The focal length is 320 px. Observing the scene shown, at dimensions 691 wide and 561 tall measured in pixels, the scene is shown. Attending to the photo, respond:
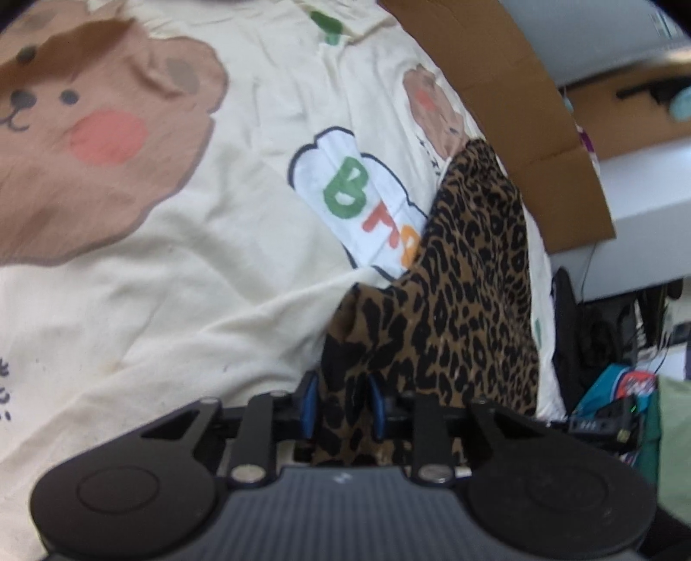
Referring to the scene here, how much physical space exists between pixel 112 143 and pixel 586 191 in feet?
2.594

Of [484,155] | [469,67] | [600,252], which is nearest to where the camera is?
[484,155]

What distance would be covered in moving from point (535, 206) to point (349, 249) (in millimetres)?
666

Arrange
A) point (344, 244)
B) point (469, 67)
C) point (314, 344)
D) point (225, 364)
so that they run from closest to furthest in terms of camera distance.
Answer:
point (225, 364) → point (314, 344) → point (344, 244) → point (469, 67)

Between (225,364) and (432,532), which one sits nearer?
(432,532)

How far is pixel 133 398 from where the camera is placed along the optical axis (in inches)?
3.76

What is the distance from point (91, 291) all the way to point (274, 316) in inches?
3.14

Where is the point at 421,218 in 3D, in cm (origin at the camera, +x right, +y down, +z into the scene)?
(6.7, -7.4, 26.0)

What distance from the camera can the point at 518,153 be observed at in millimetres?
574

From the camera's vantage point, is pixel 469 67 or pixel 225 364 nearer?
pixel 225 364

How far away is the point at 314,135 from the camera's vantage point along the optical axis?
190mm

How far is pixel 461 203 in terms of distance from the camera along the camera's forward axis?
11.05 inches

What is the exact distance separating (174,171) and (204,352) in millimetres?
80

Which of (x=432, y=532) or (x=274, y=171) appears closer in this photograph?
(x=432, y=532)

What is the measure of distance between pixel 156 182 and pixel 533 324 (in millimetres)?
558

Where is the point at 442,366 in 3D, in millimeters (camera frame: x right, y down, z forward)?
(67, 42, 204)

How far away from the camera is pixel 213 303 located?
0.125 meters

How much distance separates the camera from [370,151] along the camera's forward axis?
23.2 cm

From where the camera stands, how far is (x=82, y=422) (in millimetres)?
81

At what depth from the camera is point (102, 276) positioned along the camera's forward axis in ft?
0.312

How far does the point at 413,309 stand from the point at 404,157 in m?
0.160

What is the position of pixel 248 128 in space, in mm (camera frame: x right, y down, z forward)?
(-54, -100, 157)

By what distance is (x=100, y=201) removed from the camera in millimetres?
94
